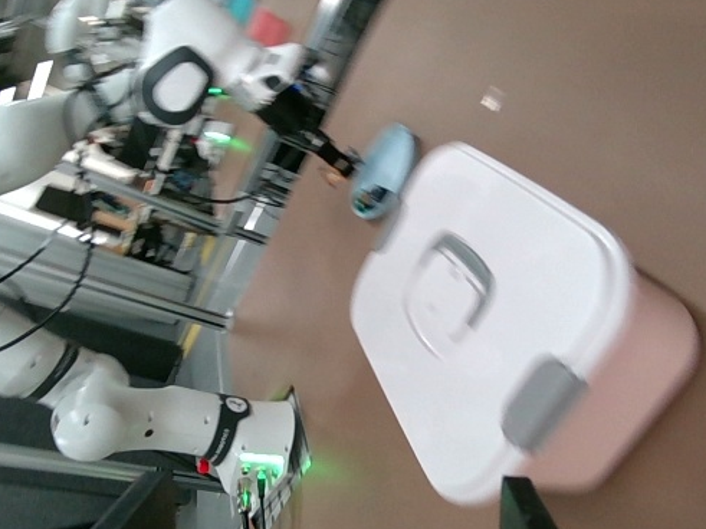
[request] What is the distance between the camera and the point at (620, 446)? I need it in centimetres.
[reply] 43.9
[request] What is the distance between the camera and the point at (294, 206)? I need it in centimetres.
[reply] 148.4
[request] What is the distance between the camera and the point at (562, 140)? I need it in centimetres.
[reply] 66.5
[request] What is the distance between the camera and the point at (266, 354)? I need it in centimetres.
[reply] 129.4
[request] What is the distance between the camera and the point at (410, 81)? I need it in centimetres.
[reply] 111.1
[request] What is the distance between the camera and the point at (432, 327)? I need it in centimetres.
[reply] 48.3
